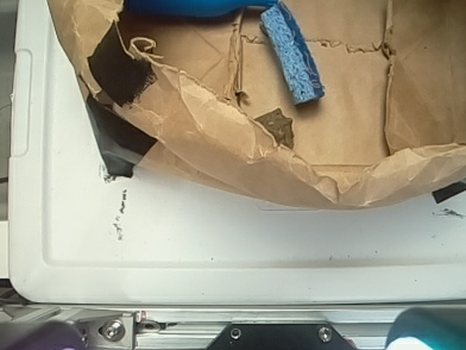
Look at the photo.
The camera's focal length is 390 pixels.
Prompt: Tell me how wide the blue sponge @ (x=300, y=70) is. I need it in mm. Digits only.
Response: 19

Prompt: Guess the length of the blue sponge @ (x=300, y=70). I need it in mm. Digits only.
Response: 67

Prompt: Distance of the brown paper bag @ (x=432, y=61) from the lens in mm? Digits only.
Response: 277

